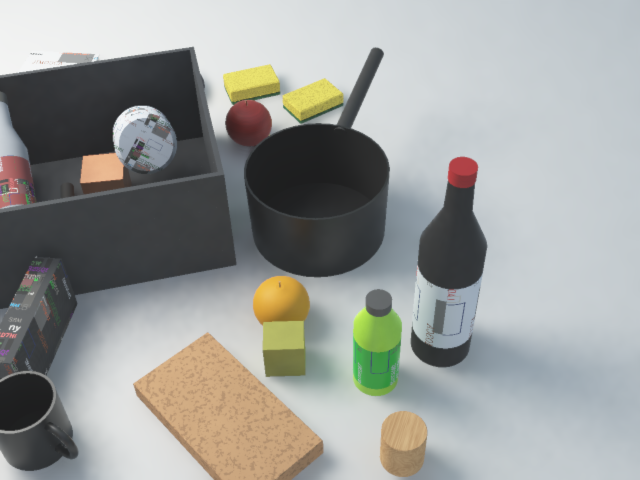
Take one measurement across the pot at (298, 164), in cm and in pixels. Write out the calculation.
True size ≈ 19.9 cm
Edges: (244, 167), (387, 160)
Apparent size = sqrt((387 - 244)^2 + (167 - 160)^2) = 143 px
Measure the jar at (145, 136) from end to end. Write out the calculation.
True size ≈ 9.7 cm
Edges: (145, 106), (145, 173)
Apparent size = 173 - 106 = 67 px
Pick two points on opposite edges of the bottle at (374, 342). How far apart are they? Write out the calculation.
True size ≈ 5.4 cm
Edges: (353, 342), (400, 342)
Apparent size = 400 - 353 = 47 px
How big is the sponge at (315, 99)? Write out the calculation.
True size ≈ 9.5 cm
Edges: (287, 111), (339, 90)
Apparent size = sqrt((339 - 287)^2 + (111 - 90)^2) = 56 px
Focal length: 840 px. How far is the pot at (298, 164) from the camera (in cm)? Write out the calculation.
Depth = focal length * true size / apparent size = 840 * 19.9 / 143 = 116.9 cm
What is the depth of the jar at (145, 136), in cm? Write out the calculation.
Depth = focal length * true size / apparent size = 840 * 9.7 / 67 = 121.6 cm
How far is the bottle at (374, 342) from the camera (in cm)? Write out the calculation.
Depth = focal length * true size / apparent size = 840 * 5.4 / 47 = 96.5 cm
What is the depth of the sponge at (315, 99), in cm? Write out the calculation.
Depth = focal length * true size / apparent size = 840 * 9.5 / 56 = 142.5 cm
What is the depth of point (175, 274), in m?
1.17
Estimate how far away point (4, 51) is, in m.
1.58
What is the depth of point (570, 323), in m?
1.10
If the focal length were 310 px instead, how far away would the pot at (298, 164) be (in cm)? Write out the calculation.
Depth = focal length * true size / apparent size = 310 * 19.9 / 143 = 43.1 cm
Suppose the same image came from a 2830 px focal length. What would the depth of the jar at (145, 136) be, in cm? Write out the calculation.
Depth = focal length * true size / apparent size = 2830 * 9.7 / 67 = 409.7 cm
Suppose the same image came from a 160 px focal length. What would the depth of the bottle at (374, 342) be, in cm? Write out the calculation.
Depth = focal length * true size / apparent size = 160 * 5.4 / 47 = 18.4 cm
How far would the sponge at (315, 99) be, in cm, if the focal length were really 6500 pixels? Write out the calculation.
Depth = focal length * true size / apparent size = 6500 * 9.5 / 56 = 1102.7 cm
